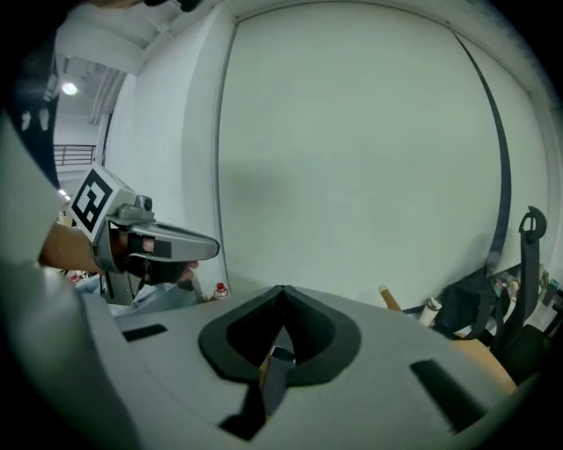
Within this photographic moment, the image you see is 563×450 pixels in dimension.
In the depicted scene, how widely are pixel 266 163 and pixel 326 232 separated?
36.6 centimetres

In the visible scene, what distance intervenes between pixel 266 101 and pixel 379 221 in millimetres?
695

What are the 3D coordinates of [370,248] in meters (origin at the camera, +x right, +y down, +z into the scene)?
(0.354, 0.109, 0.482)

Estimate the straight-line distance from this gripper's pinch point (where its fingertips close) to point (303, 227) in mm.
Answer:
427

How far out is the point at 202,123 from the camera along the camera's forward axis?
1.503ft

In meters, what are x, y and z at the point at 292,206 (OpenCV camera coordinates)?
(0.033, -0.059, 0.520)

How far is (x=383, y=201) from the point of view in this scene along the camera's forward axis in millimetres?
441

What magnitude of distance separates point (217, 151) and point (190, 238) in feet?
1.890

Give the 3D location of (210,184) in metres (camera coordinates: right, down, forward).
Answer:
(-0.337, -0.173, 0.550)

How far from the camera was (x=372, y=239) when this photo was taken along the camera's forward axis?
47.5cm

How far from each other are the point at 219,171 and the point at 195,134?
7.80 inches

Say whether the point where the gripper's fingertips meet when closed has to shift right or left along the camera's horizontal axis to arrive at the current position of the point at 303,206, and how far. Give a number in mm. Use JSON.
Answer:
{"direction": "right", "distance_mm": 80}

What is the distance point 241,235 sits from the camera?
0.581 m

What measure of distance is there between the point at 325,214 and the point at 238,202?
370 millimetres

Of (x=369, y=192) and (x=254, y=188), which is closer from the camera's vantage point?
(x=369, y=192)

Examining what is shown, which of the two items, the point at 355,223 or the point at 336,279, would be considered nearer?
the point at 355,223

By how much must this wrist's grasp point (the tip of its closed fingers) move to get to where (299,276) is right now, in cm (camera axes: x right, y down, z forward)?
(7.5, 18.9, 45.3)

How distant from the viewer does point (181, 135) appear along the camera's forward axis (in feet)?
1.244

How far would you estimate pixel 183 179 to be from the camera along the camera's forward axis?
419 millimetres

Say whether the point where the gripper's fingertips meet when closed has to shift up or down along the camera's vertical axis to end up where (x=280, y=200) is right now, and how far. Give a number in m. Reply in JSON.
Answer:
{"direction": "up", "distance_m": 0.137}

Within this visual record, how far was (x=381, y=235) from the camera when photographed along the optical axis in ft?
1.525

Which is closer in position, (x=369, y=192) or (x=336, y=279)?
(x=369, y=192)

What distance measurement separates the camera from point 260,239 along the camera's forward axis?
0.567m

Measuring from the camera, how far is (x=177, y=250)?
127mm

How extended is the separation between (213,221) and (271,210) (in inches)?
11.19
